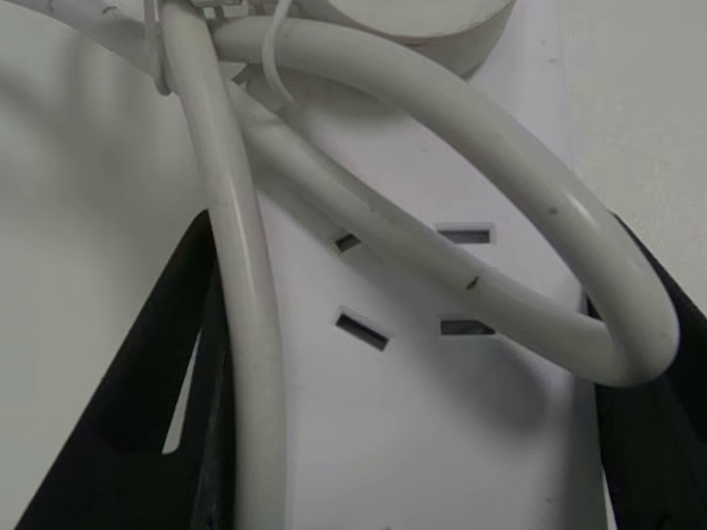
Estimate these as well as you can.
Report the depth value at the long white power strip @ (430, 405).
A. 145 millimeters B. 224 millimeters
A

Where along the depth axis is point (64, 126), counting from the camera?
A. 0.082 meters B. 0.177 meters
B

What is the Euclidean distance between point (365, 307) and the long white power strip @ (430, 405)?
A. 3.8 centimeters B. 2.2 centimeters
B

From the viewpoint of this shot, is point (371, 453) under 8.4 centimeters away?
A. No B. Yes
A

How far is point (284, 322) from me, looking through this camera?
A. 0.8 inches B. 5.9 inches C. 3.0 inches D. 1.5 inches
B

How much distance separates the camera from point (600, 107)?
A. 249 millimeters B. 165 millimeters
B

